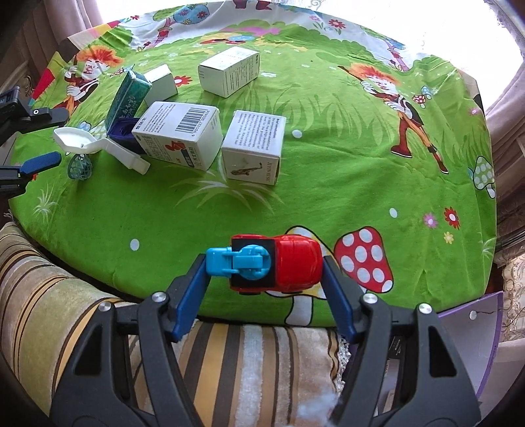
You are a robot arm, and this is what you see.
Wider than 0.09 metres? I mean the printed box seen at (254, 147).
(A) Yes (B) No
(B) No
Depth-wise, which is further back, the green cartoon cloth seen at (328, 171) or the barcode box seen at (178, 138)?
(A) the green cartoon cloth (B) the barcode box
(A) the green cartoon cloth
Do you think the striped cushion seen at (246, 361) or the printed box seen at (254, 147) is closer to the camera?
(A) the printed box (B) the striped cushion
(B) the striped cushion
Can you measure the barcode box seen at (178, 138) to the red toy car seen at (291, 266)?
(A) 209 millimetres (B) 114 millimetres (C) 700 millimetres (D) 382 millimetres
(B) 114 millimetres
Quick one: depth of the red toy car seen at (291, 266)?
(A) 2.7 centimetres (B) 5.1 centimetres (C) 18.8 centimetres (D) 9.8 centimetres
(D) 9.8 centimetres
